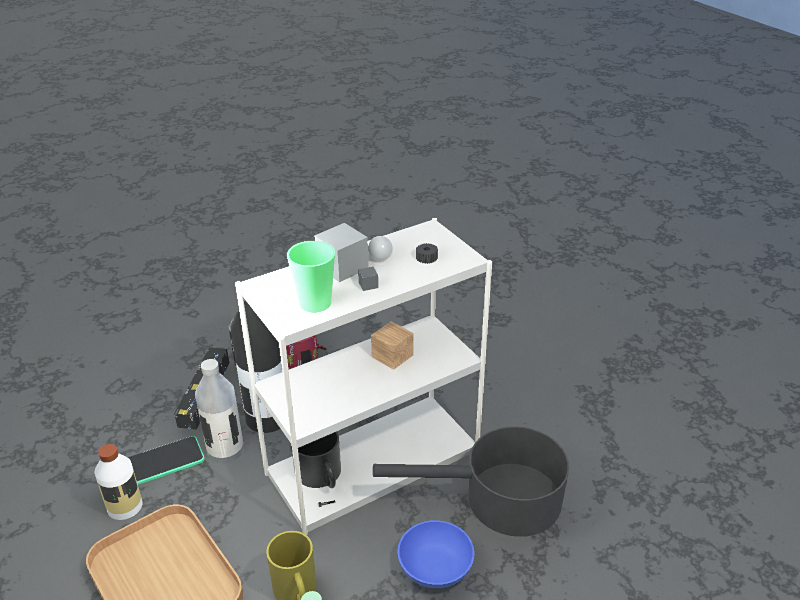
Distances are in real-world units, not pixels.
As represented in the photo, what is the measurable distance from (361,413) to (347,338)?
1.715 ft

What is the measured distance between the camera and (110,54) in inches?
131.92

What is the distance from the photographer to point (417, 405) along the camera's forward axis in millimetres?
1631

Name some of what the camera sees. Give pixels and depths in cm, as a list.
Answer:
- gear [426, 253]: 129.2 cm
- cup [312, 277]: 115.1 cm

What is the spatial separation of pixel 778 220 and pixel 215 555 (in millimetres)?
1719

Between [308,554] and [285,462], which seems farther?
[285,462]

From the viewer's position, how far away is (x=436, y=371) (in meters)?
1.402

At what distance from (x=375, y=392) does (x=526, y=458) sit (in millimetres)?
339

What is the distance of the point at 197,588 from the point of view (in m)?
1.313

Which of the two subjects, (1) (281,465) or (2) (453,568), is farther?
(1) (281,465)

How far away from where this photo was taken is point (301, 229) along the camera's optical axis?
221.7cm

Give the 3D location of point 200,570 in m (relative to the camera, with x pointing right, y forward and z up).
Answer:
(-0.326, 1.341, -0.442)

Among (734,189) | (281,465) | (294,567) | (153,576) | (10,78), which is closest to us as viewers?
(294,567)

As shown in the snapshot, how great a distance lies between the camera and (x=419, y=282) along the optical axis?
4.125 feet

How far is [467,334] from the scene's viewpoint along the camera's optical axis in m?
1.841

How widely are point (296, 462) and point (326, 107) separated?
6.074 feet

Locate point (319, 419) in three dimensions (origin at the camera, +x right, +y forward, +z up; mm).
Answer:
(-129, 1310, -191)

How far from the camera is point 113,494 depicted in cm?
139.1
